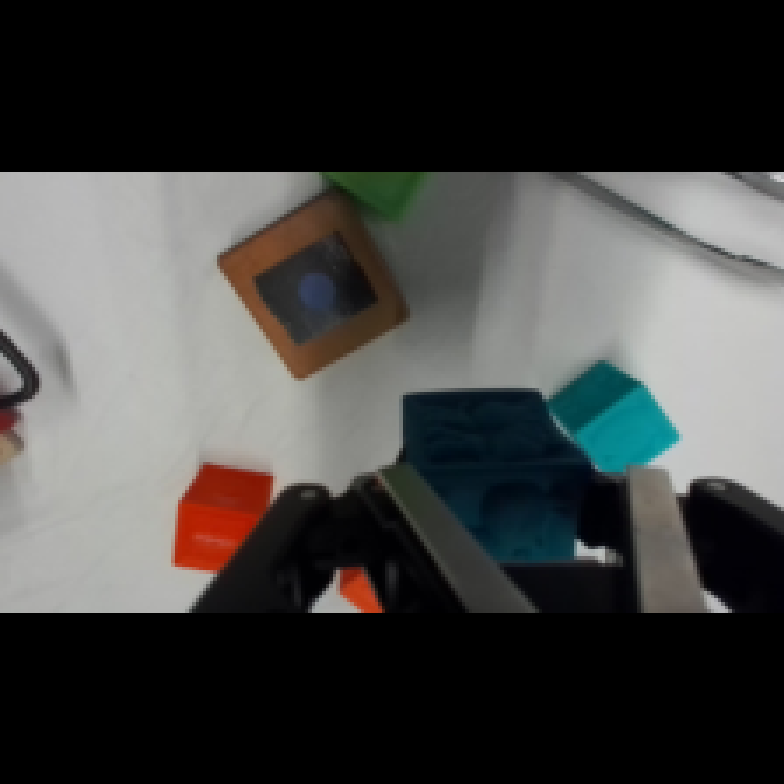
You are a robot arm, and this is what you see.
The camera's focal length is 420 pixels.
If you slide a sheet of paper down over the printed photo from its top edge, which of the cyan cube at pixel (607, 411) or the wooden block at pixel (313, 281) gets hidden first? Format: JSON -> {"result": "the wooden block"}
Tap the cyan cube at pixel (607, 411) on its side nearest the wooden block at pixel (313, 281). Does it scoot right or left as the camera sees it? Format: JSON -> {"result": "right"}
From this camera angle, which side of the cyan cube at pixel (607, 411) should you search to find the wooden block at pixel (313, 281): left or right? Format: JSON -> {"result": "left"}
